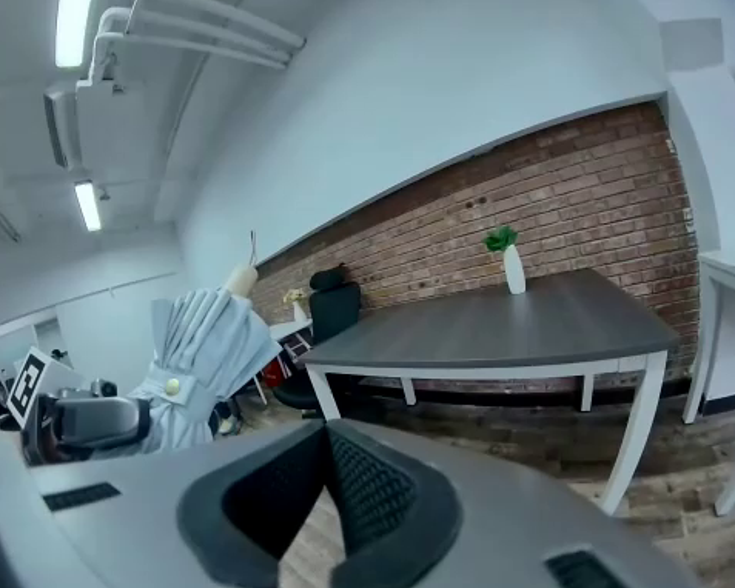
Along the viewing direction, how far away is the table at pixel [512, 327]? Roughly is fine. Approximately 0.7 metres
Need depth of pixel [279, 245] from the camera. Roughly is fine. Approximately 1.9 metres
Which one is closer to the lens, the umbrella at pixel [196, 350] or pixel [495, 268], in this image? The umbrella at pixel [196, 350]
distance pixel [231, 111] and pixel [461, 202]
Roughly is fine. Approximately 2.5 metres
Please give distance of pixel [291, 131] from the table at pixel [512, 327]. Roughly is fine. Approximately 1.9 metres
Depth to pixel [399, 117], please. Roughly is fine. Approximately 1.1 metres
